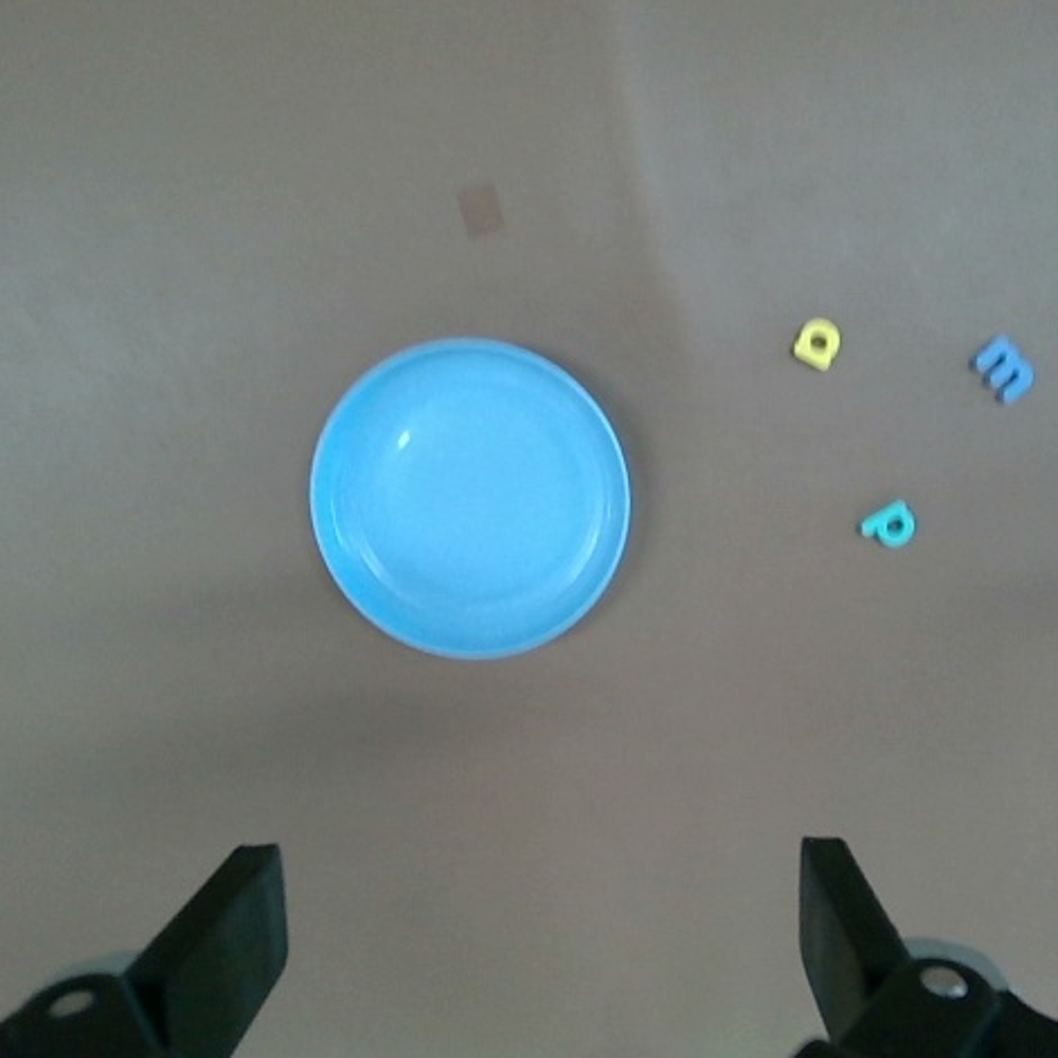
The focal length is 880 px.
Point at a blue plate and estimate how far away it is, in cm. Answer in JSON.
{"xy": [471, 478], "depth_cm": 55.5}
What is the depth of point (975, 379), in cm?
54.8
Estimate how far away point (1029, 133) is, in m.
0.523
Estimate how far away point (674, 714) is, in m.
0.586
